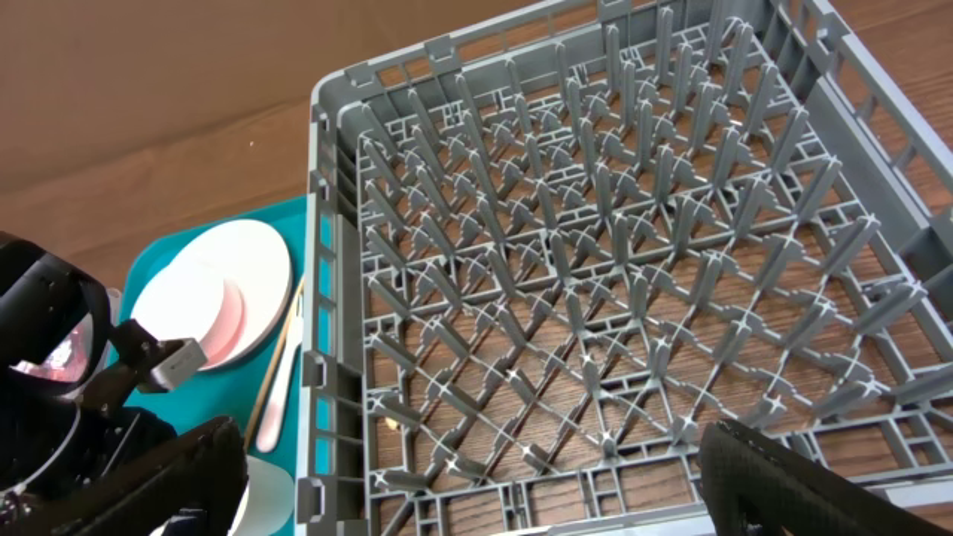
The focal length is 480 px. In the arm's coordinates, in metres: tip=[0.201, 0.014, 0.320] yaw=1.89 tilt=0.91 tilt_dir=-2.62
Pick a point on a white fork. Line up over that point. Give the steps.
White fork: pixel (270, 432)
Spot straight below the gripper: (576, 486)
Gap right in the picture ≈ -0.287 m
Gap up in the picture ≈ 0.046 m
Picture right, in the arm's axes = (cos(yaw), sin(yaw)) = (cos(1.89), sin(1.89)) = (-0.314, 0.949)
Picture up, in the arm's axes = (-sin(yaw), cos(yaw)) = (-0.949, -0.314)
Move = gap right × picture right + gap up × picture up = -0.287 × (-0.314, 0.949) + 0.046 × (-0.949, -0.314) = (0.046, -0.287) m
New position = tip + move = (0.201, 0.014) + (0.046, -0.287) = (0.247, -0.273) m
Length of the move = √(0.046² + (-0.287)²) = 0.291 m
Lined up to begin with (within 0.02 m)? 0.291 ≥ 0.02, so no
